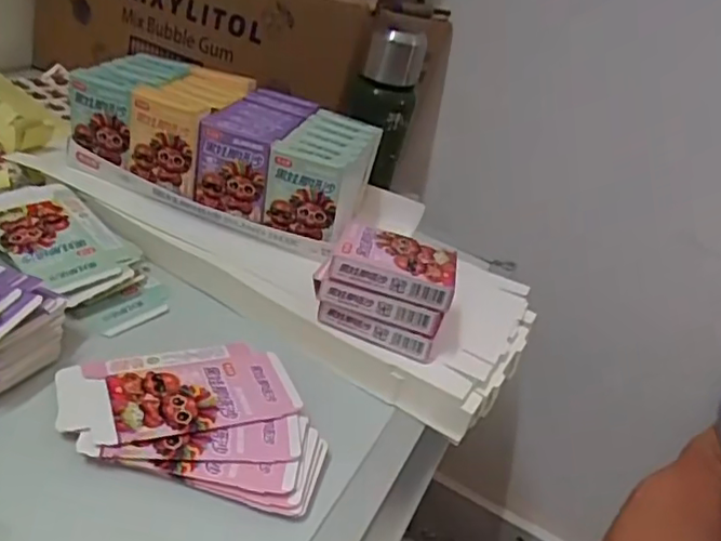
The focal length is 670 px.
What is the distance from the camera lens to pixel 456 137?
991mm

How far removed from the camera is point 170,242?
574 millimetres

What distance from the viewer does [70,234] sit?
0.55 metres

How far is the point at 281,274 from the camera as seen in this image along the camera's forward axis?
2.080 feet

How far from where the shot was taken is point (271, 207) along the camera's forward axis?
60.0 cm

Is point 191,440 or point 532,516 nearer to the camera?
point 191,440

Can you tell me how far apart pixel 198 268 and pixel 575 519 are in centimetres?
98.1

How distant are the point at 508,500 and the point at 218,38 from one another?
94.2cm

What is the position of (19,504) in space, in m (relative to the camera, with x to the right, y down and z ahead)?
(-0.184, 0.127, 0.349)

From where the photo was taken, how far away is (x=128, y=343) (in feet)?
1.62

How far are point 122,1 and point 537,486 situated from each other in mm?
1047

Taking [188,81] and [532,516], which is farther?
[532,516]

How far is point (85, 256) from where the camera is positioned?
20.77 inches

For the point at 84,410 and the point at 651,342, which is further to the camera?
the point at 651,342

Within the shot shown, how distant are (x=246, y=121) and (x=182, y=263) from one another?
0.479ft

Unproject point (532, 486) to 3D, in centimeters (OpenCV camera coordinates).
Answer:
(31.1, 39.2, 123.2)

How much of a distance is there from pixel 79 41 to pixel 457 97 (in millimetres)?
519

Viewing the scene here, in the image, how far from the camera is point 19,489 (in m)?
0.36

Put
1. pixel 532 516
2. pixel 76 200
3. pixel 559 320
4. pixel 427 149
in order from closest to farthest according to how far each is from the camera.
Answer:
pixel 76 200 → pixel 427 149 → pixel 559 320 → pixel 532 516

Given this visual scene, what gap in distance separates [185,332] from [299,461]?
0.17m

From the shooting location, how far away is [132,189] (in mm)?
628

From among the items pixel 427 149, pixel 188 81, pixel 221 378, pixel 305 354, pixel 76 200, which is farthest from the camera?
pixel 427 149

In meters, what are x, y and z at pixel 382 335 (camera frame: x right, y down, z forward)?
(0.016, 0.051, 0.517)
